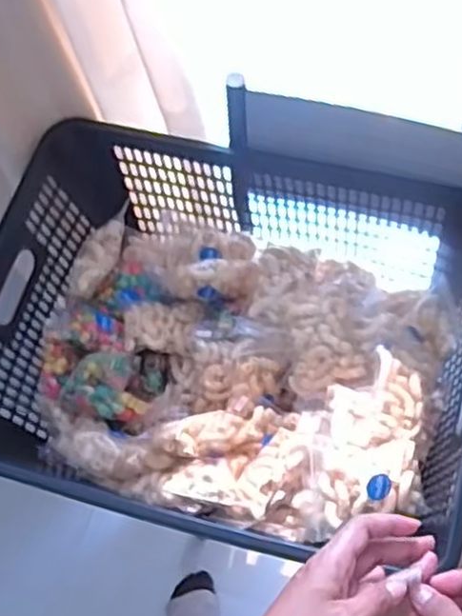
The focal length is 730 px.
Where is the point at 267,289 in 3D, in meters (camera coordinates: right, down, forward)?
(0.046, -0.022, 0.893)

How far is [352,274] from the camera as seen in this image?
891 mm

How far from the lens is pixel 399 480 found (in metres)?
0.730

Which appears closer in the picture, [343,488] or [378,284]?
[343,488]

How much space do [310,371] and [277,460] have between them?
11.2 cm

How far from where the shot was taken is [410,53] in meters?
0.751

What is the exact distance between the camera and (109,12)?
72.6 centimetres

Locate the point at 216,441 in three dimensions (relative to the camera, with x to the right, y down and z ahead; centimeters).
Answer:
(-1.5, 14.8, 80.2)

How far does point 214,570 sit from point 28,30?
88.1 centimetres

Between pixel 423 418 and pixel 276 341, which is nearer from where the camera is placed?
pixel 423 418

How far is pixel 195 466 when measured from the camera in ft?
2.610

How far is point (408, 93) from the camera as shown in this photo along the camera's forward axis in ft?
2.526

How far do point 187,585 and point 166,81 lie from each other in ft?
2.774

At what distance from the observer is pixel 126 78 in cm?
81.9

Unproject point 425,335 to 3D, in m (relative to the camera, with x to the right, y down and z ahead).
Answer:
(0.232, 0.033, 0.846)

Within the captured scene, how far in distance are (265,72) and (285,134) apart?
0.073 metres

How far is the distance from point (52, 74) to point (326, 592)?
2.271ft

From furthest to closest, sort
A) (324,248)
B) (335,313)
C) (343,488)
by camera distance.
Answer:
1. (324,248)
2. (335,313)
3. (343,488)

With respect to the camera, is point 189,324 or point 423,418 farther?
point 189,324

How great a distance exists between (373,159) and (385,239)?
141 mm

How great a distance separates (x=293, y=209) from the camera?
896 millimetres

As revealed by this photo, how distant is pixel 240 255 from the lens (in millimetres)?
943

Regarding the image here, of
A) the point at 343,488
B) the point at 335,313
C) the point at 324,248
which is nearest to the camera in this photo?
the point at 343,488
